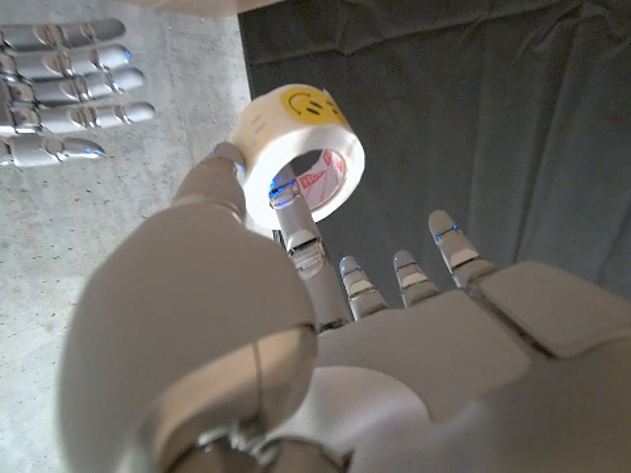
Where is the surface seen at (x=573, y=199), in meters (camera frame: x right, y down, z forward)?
(0.341, -0.045, 0.360)

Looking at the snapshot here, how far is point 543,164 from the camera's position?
37.8cm

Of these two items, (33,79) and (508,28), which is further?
(508,28)

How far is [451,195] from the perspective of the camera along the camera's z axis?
49.5 cm

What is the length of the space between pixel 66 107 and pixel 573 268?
615 mm

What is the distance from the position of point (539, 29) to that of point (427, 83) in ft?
0.522

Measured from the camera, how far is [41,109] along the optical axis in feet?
0.945

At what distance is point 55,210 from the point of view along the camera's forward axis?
74.3 cm

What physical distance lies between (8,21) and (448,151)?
2.860ft

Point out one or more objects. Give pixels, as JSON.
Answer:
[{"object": "roll", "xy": [306, 139]}, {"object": "yellow smiley sticker", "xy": [301, 101]}]

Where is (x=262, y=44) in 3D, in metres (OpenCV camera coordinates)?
(-0.137, -0.469, 0.804)

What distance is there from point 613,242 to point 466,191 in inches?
7.73

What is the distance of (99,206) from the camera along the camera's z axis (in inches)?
31.21

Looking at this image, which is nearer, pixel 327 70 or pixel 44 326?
pixel 327 70

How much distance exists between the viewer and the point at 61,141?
10.73 inches

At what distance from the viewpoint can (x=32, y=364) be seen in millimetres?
796

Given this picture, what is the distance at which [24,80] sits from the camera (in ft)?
0.931

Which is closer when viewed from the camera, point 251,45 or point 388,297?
point 388,297
